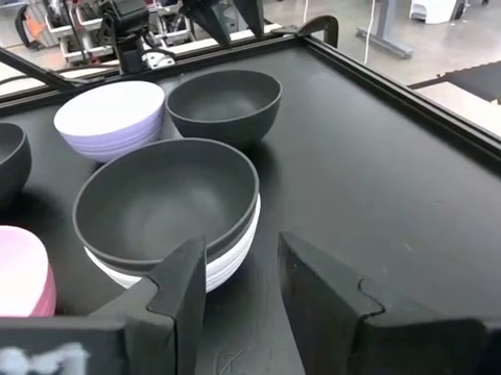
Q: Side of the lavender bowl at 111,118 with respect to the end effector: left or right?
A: left
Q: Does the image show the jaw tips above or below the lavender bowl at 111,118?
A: Below.
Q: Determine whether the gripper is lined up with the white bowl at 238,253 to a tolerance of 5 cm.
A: No.
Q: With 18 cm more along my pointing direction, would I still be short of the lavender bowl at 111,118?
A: Yes.
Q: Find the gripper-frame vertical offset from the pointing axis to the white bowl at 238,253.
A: 7.5 cm down.
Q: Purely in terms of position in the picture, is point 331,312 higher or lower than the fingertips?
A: Lower.
